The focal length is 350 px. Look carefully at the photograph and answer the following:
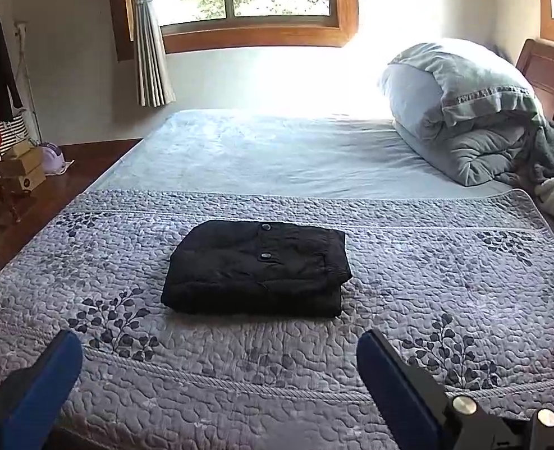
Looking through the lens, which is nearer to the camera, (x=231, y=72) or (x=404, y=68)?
(x=404, y=68)

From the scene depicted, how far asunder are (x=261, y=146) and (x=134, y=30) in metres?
1.391

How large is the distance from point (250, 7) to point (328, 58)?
2.103ft

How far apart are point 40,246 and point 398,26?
2.315 meters

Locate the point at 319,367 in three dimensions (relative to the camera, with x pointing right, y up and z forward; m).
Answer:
(0.074, -0.227, 0.518)

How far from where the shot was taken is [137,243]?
2.662 ft

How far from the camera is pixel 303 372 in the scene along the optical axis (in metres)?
0.511

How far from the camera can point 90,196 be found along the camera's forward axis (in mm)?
1032

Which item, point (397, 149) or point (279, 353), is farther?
point (397, 149)

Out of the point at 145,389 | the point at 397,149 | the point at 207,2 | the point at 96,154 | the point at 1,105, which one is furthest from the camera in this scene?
the point at 96,154

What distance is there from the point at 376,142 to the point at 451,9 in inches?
55.58

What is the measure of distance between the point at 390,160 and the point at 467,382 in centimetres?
92.6

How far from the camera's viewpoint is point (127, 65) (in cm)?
217.8

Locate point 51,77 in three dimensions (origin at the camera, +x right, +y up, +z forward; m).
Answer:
(-1.798, 1.268, 2.212)

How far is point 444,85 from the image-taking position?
1.039 metres

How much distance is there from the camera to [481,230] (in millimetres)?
830

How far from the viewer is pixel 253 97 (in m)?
2.246

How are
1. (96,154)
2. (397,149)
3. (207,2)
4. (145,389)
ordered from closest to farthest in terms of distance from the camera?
(145,389) < (397,149) < (207,2) < (96,154)

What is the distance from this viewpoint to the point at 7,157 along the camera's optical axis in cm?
188.8

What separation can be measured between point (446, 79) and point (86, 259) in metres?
1.262

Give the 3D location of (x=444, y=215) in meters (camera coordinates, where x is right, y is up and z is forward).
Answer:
(0.487, 0.031, 0.910)

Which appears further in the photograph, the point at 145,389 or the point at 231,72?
the point at 231,72

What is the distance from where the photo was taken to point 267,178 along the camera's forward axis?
44.90 inches
